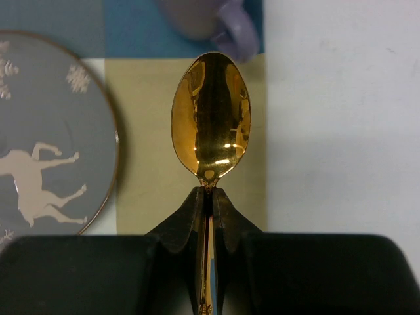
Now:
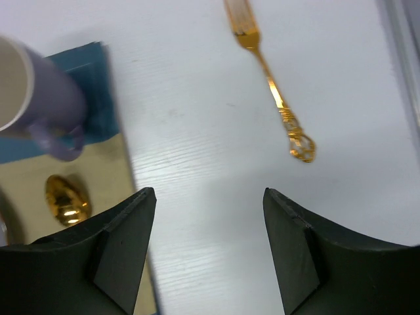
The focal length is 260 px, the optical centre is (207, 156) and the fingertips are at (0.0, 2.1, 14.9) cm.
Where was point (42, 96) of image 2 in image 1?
out of view
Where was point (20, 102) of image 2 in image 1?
out of view
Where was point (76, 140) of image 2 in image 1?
[222, 46]
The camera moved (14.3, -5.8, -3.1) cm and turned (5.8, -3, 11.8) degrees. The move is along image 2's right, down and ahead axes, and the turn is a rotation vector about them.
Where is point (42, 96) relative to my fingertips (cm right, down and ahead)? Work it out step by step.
In image 1: out of view, so can't triangulate
Estimated depth ≈ 20.2 cm
Right of the camera ≈ -13.0 cm
Down from the camera ≈ -4.7 cm
From the fingertips = (right, down, depth) − fingertips = (-13.0, -4.7, 20.2) − (0.0, 2.1, 14.9) = (-13.0, -6.8, 5.3) cm
Is that point where the fingertips would close? no
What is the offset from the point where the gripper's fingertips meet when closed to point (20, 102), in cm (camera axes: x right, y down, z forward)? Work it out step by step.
In image 1: out of view, so can't triangulate
Estimated depth ≈ 20.2 cm
Right of the camera ≈ -14.8 cm
Down from the camera ≈ -4.3 cm
From the fingertips = (right, down, depth) − fingertips = (-14.8, -4.3, 20.2) − (0.0, 2.1, 14.9) = (-14.8, -6.4, 5.3) cm
Is that point where the fingertips would close? no
